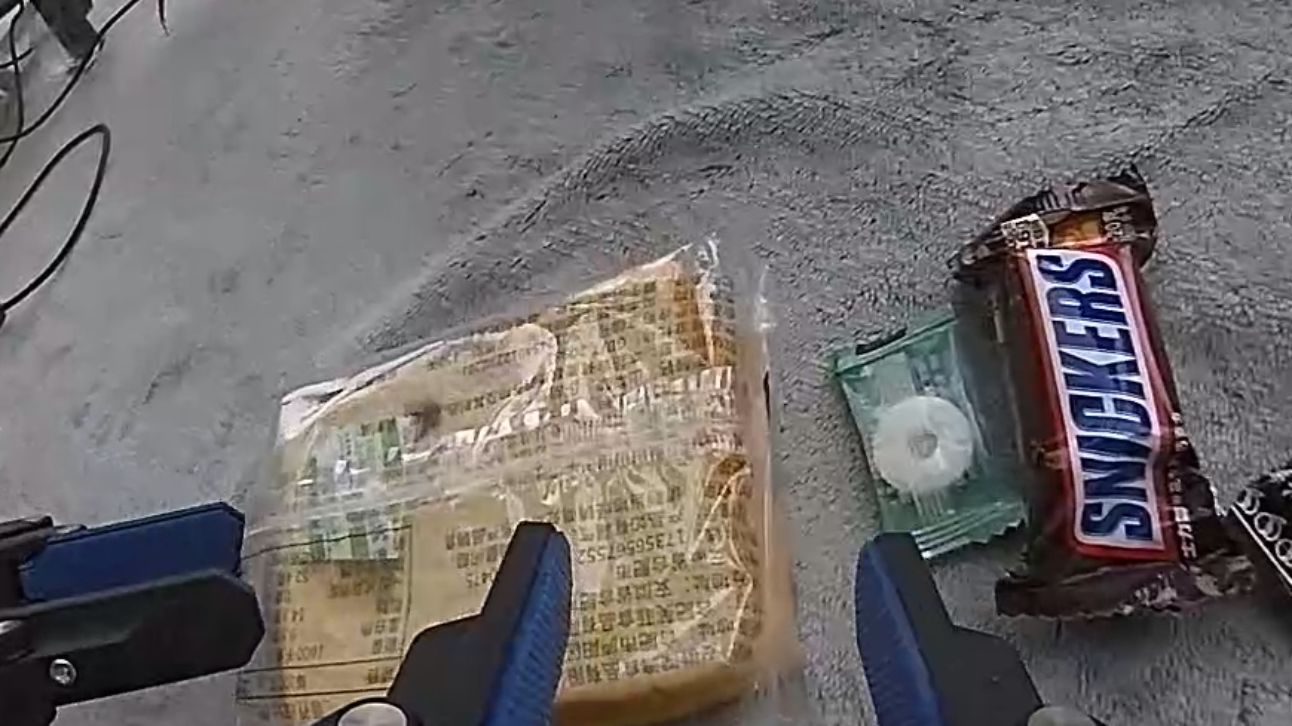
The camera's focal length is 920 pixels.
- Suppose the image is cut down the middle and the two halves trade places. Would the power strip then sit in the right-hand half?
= yes
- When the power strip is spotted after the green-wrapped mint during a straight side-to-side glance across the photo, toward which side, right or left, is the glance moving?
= left
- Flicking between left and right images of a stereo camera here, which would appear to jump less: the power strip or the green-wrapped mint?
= the power strip
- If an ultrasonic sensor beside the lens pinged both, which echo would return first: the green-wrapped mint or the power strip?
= the green-wrapped mint
